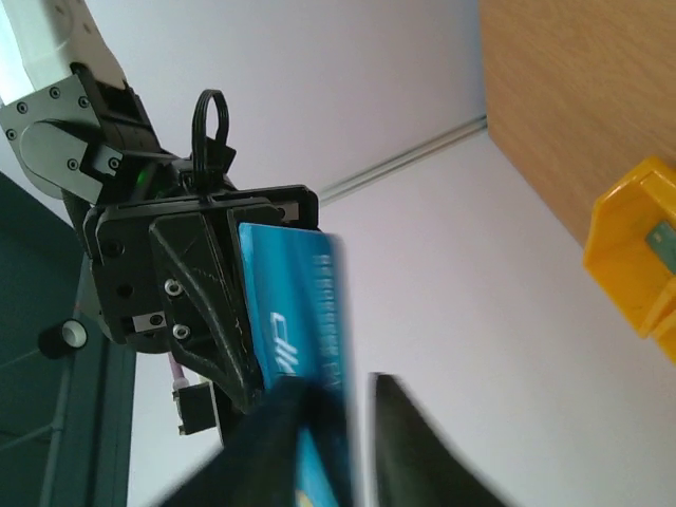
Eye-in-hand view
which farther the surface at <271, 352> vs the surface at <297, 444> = surface at <271, 352>
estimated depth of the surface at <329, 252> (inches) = 3.7
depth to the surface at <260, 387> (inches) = 4.7
